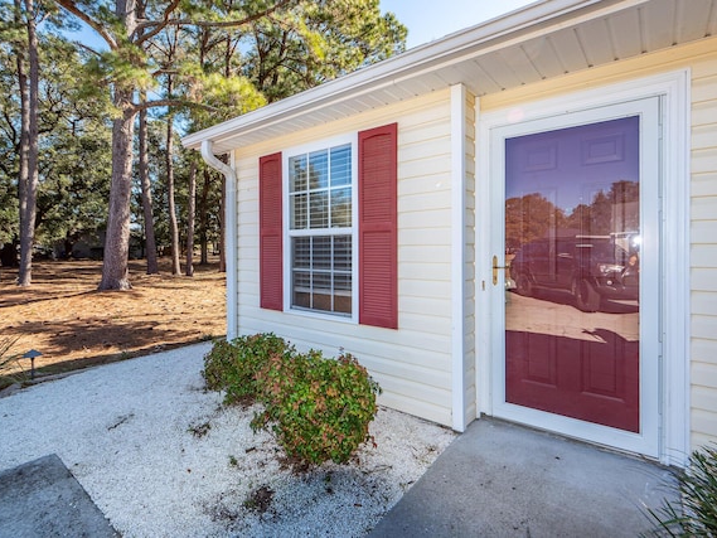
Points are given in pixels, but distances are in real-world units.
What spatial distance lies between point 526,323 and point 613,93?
1.48 meters

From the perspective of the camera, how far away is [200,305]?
8.39m

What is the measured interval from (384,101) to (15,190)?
56.0 ft

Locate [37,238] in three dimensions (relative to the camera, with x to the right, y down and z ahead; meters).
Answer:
(-13.31, -1.25, 14.99)

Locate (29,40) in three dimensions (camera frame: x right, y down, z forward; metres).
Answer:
(-7.96, -5.51, 8.75)

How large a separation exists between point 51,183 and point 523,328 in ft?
60.3

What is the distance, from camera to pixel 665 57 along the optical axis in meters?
2.13

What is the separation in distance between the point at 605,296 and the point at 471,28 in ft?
5.75

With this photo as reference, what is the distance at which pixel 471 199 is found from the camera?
270 cm

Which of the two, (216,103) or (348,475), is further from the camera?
(216,103)

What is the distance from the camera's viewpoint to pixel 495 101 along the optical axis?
2686 mm

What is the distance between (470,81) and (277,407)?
7.79ft

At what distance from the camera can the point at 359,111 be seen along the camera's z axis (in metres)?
3.06

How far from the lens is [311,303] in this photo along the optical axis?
3.60m

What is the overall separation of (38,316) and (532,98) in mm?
8364

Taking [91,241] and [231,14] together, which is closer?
[231,14]

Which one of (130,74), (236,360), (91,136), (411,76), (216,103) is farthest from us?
(91,136)

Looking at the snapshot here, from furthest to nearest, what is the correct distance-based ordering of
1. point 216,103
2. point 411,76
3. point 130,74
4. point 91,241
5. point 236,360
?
point 91,241, point 216,103, point 130,74, point 236,360, point 411,76

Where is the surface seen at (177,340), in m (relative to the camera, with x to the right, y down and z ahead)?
(-2.75, 1.09, 5.57)

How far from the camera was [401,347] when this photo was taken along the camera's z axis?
293 centimetres

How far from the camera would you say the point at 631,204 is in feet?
7.39

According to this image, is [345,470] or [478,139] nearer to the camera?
[345,470]

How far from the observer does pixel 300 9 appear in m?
7.61
